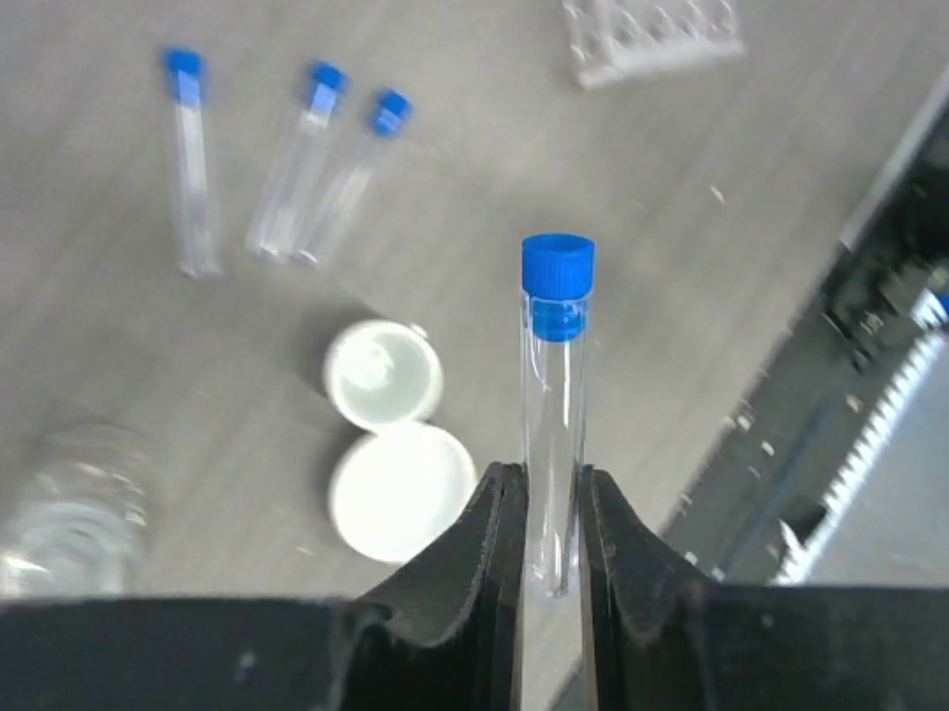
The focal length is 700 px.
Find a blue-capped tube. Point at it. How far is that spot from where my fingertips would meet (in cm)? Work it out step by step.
Where the fingertips would meet: pixel (550, 473), depth ≈ 14.9 cm
Blue-capped tube: pixel (558, 261), depth ≈ 11.6 cm
Ahead = object depth - fingertip depth = 11.6 - 14.9 = -3.3 cm
Right of the fingertips ≈ 0.2 cm
Down from the fingertips ≈ -3.9 cm
Straight-line distance = sqrt(ahead^2 + right^2 + down^2) = sqrt((-3.3)^2 + 0.2^2 + (-3.9)^2) = 5.1 cm
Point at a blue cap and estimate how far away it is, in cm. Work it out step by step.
Position in the image: (390, 115)
Edges: (374, 131), (402, 95)
Apparent size = sqrt((402 - 374)^2 + (131 - 95)^2) = 46 px
Real size ≈ 1.9 cm
Distance from the camera = focal length * real size / apparent size = 700 * 1.9 / 46 = 28.9 cm
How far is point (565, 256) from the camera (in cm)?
11.5
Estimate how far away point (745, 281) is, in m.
0.41
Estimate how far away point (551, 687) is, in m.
0.40
